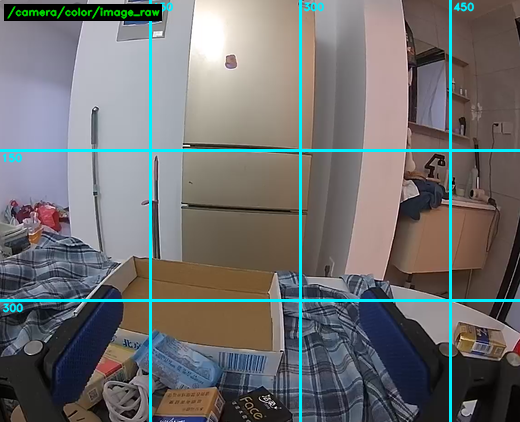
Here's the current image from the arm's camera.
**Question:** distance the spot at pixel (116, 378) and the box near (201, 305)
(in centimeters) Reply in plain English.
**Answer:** It's about 19.0 centimetres.

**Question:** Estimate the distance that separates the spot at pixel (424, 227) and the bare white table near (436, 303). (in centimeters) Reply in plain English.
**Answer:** Roughly 98.7 centimetres.

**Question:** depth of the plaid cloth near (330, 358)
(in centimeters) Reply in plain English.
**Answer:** I'd say 29.7 centimetres.

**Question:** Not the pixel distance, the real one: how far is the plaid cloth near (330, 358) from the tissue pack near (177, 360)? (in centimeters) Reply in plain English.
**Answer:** Around 18.0 centimetres, point to point.

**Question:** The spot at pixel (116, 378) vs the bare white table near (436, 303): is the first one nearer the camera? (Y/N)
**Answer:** Y

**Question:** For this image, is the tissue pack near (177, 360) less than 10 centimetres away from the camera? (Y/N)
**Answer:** N

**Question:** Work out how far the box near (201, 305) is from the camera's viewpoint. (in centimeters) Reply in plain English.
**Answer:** Approximately 38.5 centimetres.

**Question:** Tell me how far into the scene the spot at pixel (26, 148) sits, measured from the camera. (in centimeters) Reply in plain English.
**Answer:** Maybe 223.7 centimetres.

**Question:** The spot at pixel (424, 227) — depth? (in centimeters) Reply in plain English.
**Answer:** Around 126.4 centimetres.

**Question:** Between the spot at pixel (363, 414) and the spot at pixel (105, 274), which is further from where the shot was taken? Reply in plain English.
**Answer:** The spot at pixel (105, 274) is more distant.

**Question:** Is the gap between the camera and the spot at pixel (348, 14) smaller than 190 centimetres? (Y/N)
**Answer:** Y

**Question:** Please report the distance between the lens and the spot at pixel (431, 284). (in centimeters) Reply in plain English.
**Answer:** It's about 184.0 centimetres away.

